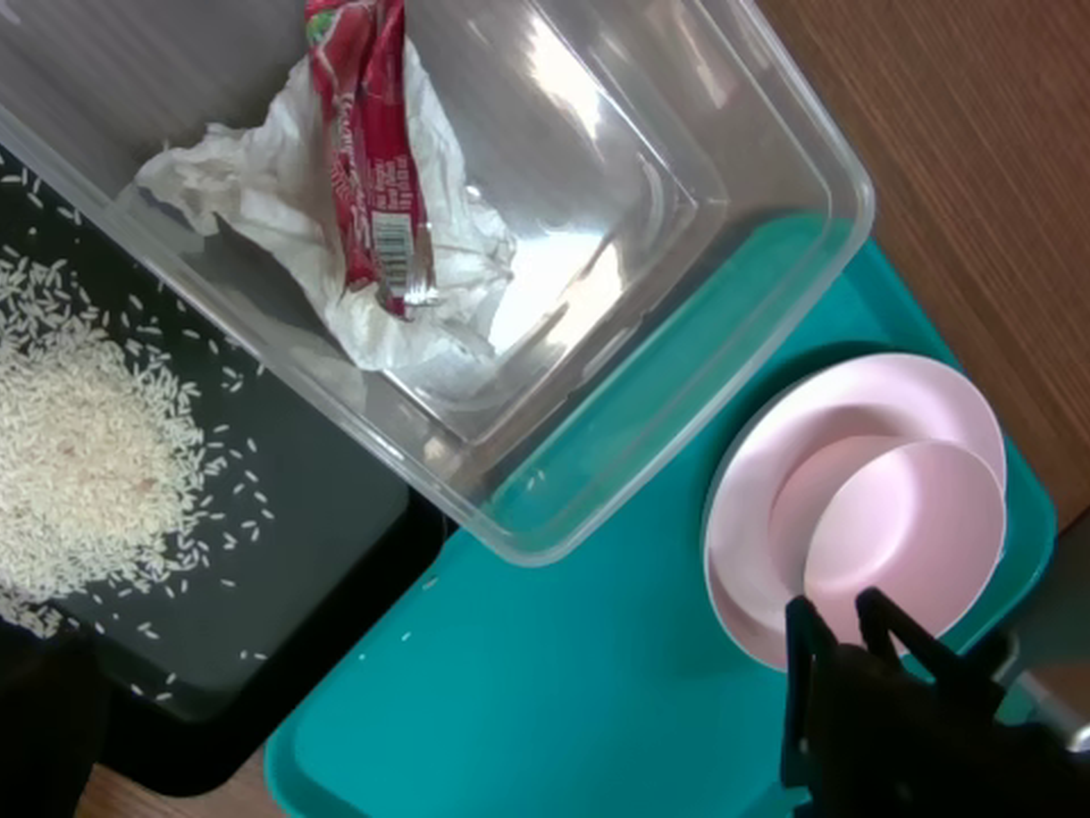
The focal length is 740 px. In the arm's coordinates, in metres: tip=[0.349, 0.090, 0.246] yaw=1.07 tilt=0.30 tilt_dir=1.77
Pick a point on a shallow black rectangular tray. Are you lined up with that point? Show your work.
Shallow black rectangular tray: pixel (182, 746)
Where the gripper would land: (334, 355)
Offset right in the picture ~ -0.080 m
Offset up in the picture ~ -0.194 m
Picture right, in the arm's axes = (cos(yaw), sin(yaw)) = (cos(1.07), sin(1.07)) = (0.480, 0.877)
Picture up, in the arm's axes = (-sin(yaw), cos(yaw)) = (-0.877, 0.480)
Move = offset right * picture right + offset up * picture up = -0.080 * (0.480, 0.877) + (-0.194) * (-0.877, 0.480) = (0.132, -0.163) m
New position = tip + move = (0.349, 0.090) + (0.132, -0.163) = (0.481, -0.073) m
Distance to move = sqrt(0.132**2 + (-0.163)**2) = 0.210 m
Lined up (within 0.02 m)? 0.210 >= 0.02, so no
